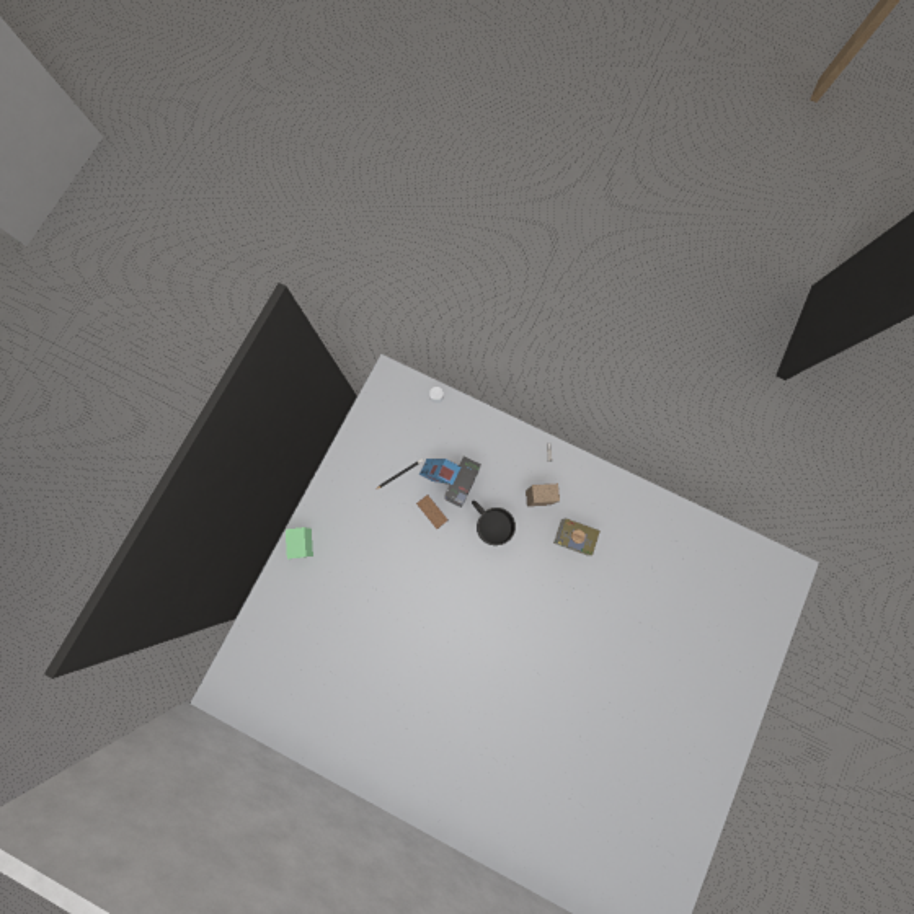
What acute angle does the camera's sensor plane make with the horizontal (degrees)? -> approx. 10 degrees
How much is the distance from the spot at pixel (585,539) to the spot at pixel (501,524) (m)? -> approx. 0.19 m
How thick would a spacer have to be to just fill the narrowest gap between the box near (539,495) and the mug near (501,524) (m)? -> approx. 0.05 m
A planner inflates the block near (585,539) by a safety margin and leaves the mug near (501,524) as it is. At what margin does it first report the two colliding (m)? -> approx. 0.10 m
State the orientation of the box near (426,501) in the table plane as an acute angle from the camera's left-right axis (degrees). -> approx. 51 degrees
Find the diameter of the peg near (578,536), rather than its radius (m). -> approx. 0.03 m
